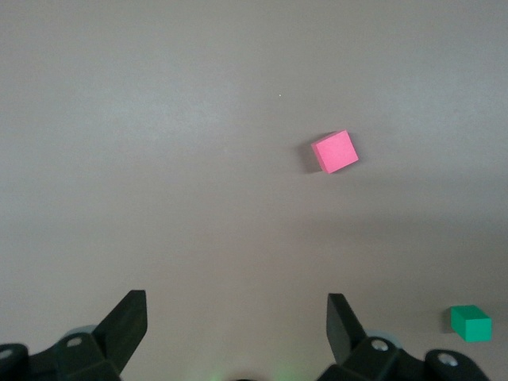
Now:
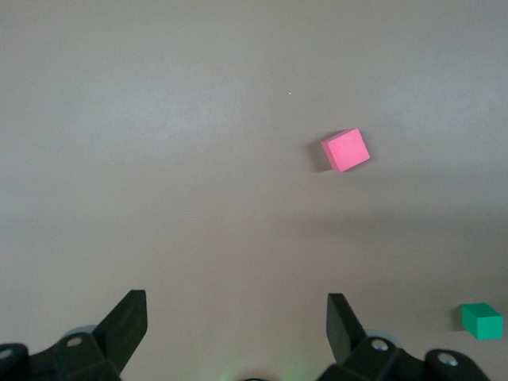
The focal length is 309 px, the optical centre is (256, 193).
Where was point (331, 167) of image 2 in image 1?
[320, 169]
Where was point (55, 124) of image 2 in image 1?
[48, 124]
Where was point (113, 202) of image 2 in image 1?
[104, 202]
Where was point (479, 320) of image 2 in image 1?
[467, 322]
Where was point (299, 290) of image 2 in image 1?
[289, 291]
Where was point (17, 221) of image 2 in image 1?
[10, 220]
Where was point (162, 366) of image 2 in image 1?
[152, 366]
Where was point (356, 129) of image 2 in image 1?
[345, 131]
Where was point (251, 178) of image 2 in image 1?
[241, 179]
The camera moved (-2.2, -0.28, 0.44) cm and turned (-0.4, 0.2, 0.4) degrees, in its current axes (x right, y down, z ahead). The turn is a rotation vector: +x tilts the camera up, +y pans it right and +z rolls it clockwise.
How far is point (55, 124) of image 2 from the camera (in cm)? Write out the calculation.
In image 1: (48, 124)
Lens distortion: small
Corrected for the turn = (48, 124) rotated by (0.4, -0.2, -0.4) degrees = (46, 123)
Parallax in x = 46 − 55 = -9 px, too small to triangulate
Depth ≈ 61.6 cm
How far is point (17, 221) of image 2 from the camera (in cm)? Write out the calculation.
In image 1: (10, 220)
Lens distortion: small
Corrected for the turn = (10, 220) rotated by (0.4, -0.2, -0.4) degrees = (9, 220)
Parallax in x = 9 − 17 = -8 px, too small to triangulate
Depth ≈ 65.5 cm
